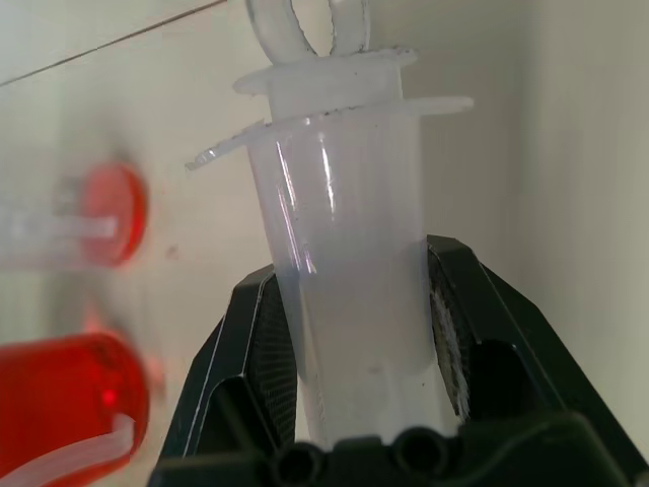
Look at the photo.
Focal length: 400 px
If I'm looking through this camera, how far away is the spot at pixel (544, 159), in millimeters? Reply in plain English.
The distance from the camera to the spot at pixel (544, 159) is 122 mm.
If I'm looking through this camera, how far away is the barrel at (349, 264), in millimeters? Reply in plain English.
The distance from the camera to the barrel at (349, 264) is 78 mm.
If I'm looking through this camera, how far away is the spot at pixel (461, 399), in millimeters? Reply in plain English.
The distance from the camera to the spot at pixel (461, 399) is 68 mm.
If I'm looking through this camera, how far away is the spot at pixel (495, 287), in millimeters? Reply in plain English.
The distance from the camera to the spot at pixel (495, 287) is 68 mm.
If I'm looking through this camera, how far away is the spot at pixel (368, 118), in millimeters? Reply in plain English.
The distance from the camera to the spot at pixel (368, 118) is 72 mm.
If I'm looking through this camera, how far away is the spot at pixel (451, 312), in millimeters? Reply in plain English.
The distance from the camera to the spot at pixel (451, 312) is 70 mm.
